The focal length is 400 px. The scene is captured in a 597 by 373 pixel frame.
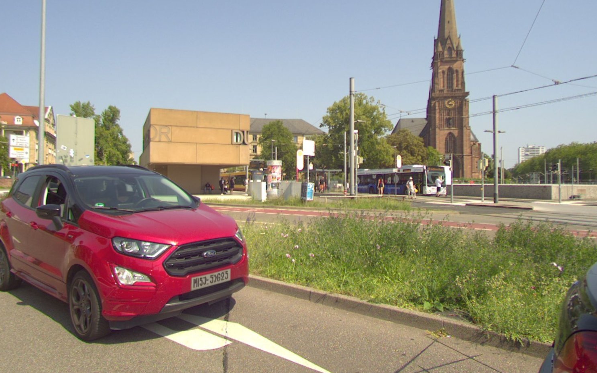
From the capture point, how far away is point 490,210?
23555 mm

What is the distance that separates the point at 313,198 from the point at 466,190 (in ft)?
102

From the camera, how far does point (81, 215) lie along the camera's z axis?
3.74m

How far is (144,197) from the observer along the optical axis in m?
5.62

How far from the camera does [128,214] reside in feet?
12.9

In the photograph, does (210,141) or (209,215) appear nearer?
(209,215)

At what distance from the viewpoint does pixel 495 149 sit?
27.7m

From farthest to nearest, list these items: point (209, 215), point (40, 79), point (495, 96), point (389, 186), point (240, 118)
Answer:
point (389, 186)
point (240, 118)
point (495, 96)
point (40, 79)
point (209, 215)

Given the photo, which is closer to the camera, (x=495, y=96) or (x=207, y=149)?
(x=495, y=96)

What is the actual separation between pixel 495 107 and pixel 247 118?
20871mm

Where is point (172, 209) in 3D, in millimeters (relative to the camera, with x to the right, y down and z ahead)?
(-1301, 234, 4065)

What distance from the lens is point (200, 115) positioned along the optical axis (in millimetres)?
36033

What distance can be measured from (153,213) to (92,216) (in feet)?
1.81

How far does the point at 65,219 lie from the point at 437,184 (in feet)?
114

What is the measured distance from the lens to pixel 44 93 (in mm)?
13471

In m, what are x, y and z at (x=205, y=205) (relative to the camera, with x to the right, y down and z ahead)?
(-1.10, 0.22, 4.69)

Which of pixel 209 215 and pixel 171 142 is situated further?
pixel 171 142

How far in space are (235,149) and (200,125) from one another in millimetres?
3904

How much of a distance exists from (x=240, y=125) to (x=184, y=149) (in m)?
5.66

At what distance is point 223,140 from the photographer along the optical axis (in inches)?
1454

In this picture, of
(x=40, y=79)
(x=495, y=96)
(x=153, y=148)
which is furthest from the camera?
(x=153, y=148)

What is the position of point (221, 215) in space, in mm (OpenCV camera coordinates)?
(-838, 304, 4303)

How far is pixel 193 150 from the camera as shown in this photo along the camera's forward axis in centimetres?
3580
